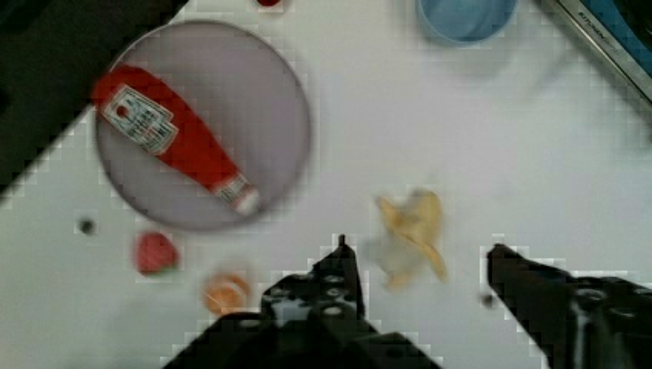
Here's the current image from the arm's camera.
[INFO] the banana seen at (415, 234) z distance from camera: 0.547 meters
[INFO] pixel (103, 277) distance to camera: 0.549 meters
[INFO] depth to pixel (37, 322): 0.548 meters
